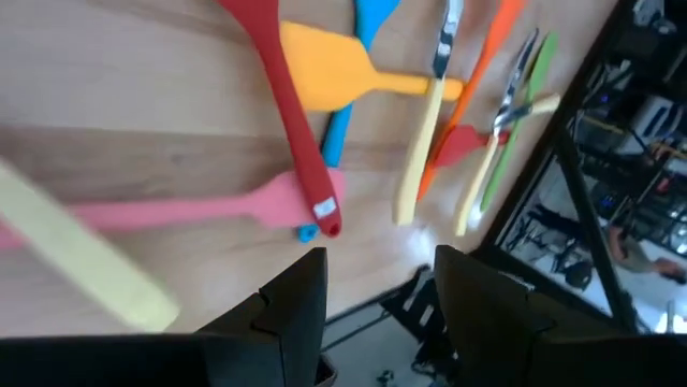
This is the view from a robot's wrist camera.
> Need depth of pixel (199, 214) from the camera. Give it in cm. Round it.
16
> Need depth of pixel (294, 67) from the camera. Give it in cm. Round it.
15
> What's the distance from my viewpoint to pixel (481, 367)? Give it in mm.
76
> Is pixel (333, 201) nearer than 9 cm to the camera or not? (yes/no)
No.
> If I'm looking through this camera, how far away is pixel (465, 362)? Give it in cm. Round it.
8
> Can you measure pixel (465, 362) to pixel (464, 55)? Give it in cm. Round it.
24
